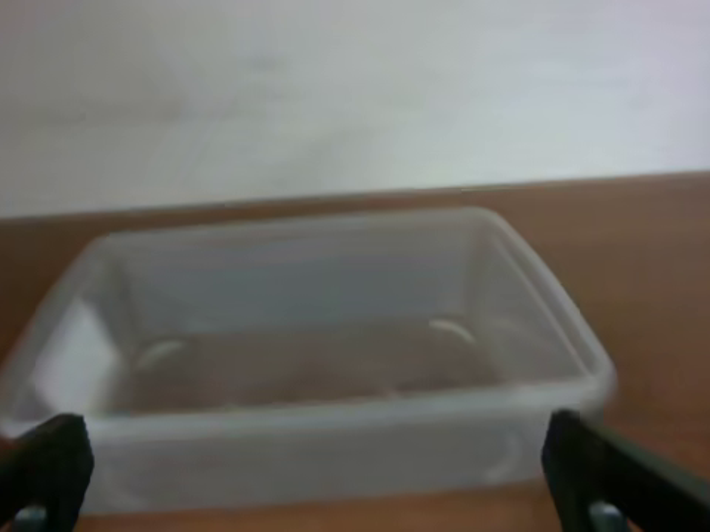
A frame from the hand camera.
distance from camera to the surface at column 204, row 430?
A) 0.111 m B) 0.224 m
B
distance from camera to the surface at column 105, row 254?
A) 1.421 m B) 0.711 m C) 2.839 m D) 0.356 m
D
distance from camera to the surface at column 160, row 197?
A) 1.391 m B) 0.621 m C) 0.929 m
B
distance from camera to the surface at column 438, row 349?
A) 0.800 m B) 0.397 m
B
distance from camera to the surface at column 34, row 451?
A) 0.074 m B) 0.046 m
A
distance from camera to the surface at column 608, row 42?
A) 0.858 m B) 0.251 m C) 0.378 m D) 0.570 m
D
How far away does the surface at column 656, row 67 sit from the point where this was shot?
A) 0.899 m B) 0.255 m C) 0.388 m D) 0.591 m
D
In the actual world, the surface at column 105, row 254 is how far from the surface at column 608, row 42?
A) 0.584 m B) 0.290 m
A
